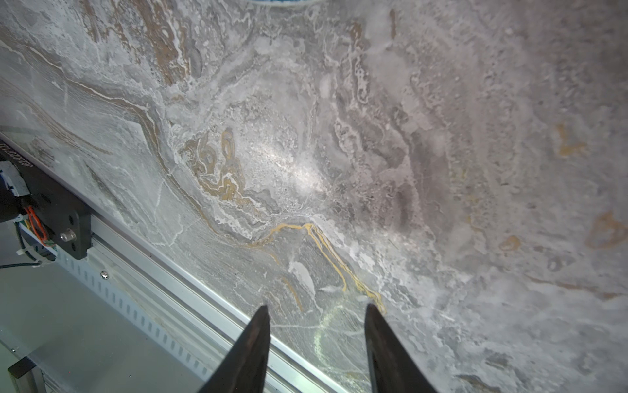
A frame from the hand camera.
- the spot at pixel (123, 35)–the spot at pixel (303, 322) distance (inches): 8.8
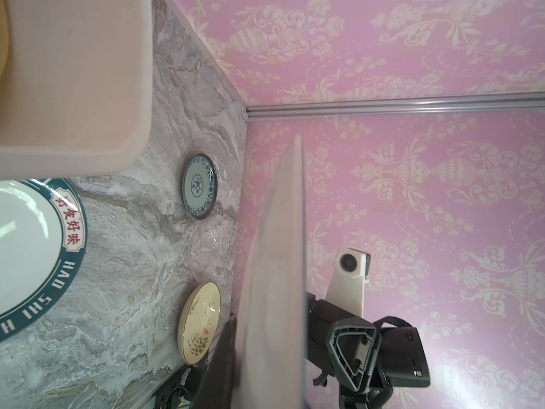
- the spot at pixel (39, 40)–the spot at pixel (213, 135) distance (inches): 17.4
